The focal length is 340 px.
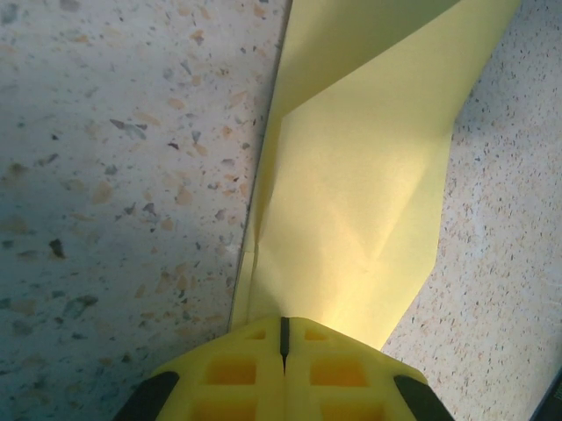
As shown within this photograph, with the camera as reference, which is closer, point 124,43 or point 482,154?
point 124,43

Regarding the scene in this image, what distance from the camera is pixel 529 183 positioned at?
207 millimetres

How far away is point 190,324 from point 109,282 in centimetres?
2.1

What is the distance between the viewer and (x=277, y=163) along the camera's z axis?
0.088 m

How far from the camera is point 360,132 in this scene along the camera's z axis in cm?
10.5

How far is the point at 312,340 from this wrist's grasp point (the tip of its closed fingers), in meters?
0.019

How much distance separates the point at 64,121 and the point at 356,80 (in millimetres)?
78

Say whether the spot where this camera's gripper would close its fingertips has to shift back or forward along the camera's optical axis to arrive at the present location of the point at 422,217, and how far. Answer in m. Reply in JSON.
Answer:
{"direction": "forward", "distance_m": 0.043}

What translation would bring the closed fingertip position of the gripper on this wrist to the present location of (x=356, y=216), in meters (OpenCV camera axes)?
(0.023, -0.032, 0.015)

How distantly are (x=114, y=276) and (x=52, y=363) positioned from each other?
0.019 meters

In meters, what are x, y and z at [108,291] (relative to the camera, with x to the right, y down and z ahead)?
(-0.034, 0.016, 0.068)

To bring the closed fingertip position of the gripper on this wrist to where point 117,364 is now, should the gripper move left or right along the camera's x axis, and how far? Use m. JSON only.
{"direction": "left", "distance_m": 0.035}

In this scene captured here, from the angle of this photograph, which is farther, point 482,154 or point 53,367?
point 482,154

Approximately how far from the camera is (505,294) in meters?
0.203

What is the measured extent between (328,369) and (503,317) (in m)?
0.186

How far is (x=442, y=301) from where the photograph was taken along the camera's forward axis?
155 millimetres

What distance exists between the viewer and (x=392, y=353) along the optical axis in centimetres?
13.4

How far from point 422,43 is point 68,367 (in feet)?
0.465

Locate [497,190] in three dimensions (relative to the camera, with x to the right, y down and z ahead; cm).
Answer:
(11.4, -1.0, 17.9)

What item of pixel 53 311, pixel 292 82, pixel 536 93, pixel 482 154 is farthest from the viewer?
pixel 536 93

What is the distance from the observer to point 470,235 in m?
0.165

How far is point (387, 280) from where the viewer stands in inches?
4.93

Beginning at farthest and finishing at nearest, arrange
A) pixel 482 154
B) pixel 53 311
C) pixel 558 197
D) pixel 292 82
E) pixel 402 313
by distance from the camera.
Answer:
pixel 558 197 > pixel 482 154 > pixel 402 313 > pixel 292 82 > pixel 53 311

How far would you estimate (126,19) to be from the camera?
0.211ft

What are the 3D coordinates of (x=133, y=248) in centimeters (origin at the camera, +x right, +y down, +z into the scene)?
(-3.0, 0.8, 7.0)

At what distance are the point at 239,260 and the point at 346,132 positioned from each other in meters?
0.049

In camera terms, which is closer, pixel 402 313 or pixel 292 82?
pixel 292 82
